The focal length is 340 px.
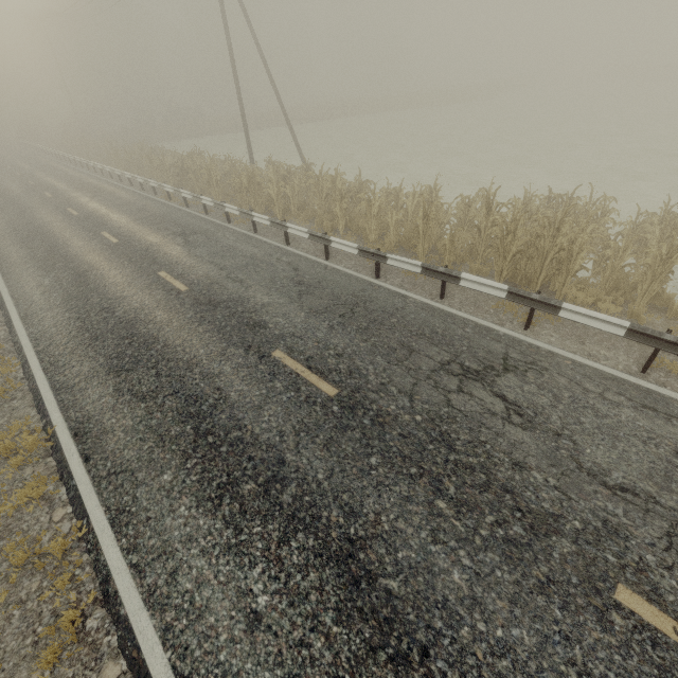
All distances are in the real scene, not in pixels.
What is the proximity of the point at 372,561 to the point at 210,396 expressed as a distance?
3.80 meters

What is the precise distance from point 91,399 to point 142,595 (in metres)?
3.90

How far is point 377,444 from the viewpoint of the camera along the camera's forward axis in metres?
5.02

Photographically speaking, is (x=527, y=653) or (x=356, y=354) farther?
(x=356, y=354)

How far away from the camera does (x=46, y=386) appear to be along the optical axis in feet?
22.4

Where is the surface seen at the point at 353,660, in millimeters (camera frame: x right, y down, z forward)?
(137, 3073, 3240)

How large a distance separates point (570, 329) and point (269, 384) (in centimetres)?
630

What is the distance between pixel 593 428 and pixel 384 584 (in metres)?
3.76

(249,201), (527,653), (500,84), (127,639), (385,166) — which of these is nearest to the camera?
(527,653)

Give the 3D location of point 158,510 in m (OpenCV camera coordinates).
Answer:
(-2.45, 2.32, 4.59)

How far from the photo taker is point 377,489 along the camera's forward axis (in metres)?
4.48

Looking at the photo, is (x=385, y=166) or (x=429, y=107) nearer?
(x=385, y=166)

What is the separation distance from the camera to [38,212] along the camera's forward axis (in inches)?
673

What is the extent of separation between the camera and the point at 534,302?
261 inches

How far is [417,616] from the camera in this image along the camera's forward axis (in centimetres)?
344

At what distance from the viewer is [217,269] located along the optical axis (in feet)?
33.4

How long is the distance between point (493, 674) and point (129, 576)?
400 cm

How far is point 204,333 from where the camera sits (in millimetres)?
7621

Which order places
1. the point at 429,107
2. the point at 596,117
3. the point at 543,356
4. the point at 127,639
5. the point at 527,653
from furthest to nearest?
the point at 429,107 → the point at 596,117 → the point at 543,356 → the point at 127,639 → the point at 527,653

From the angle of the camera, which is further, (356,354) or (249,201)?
(249,201)

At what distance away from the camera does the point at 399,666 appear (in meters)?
3.17
